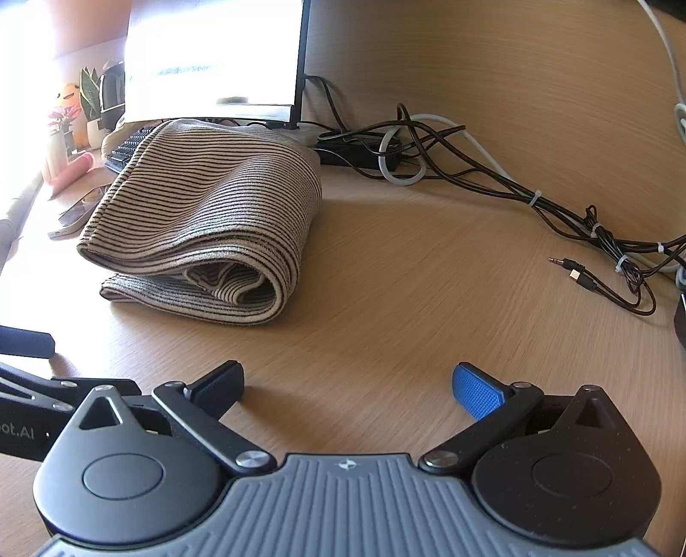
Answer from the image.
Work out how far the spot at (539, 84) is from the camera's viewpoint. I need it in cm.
23.9 cm

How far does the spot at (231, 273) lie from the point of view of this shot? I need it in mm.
170 mm

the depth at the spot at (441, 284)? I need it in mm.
210 mm

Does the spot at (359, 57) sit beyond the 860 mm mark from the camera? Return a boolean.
false

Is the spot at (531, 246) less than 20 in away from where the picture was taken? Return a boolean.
true

